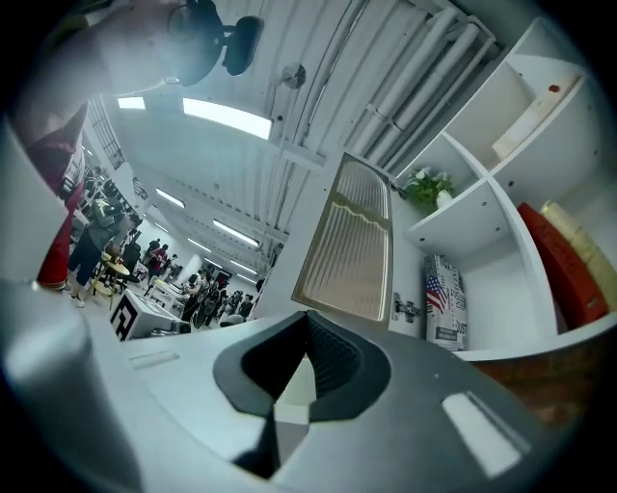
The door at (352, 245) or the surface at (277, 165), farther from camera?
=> The surface at (277, 165).
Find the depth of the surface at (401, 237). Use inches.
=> About 15.6 in.
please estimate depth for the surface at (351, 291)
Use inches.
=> About 10.7 in.
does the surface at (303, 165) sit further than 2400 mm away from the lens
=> No.
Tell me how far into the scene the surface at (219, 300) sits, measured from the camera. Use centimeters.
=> About 417.8 cm.
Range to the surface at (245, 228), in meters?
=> About 3.481 m.
